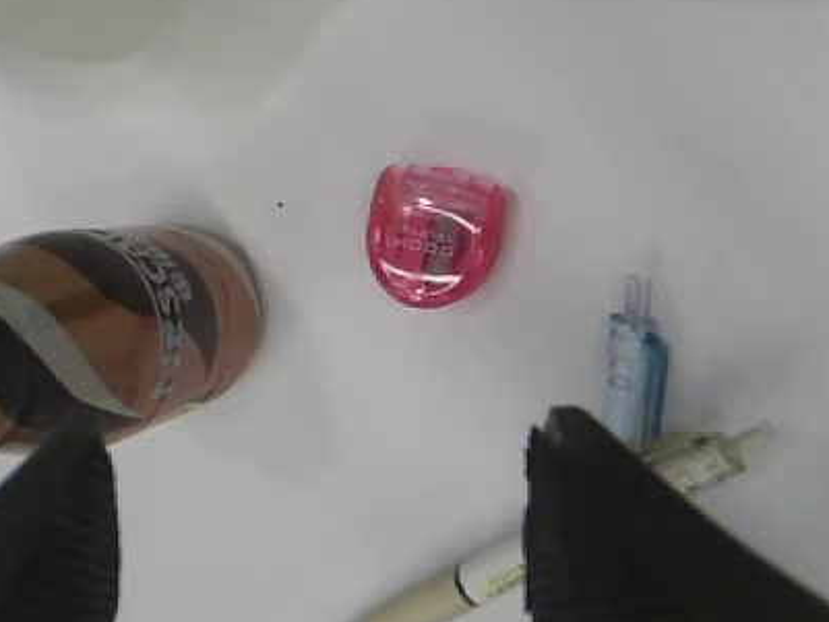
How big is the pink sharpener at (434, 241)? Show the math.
Real size: about 4.1 cm
Opposite edges: (423, 309), (447, 166)
Apparent size = sqrt((447 - 423)^2 + (309 - 166)^2) = 145 px
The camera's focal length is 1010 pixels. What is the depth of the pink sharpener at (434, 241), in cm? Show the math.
Distance = focal length * real size / apparent size = 1010 * 4.1 / 145 = 28.6 cm
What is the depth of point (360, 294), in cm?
31.0
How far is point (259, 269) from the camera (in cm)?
32.2
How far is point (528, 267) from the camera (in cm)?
29.1
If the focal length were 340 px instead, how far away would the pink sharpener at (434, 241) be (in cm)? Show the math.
Distance = focal length * real size / apparent size = 340 * 4.1 / 145 = 9.6 cm
